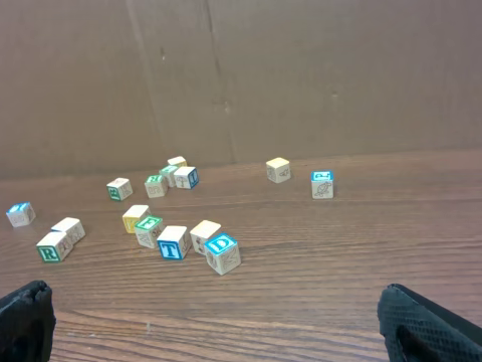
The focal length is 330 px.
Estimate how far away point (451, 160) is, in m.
0.516
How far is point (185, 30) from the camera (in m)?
0.565
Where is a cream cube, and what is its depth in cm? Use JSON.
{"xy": [208, 227], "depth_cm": 40.8}
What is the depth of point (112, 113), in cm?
68.3
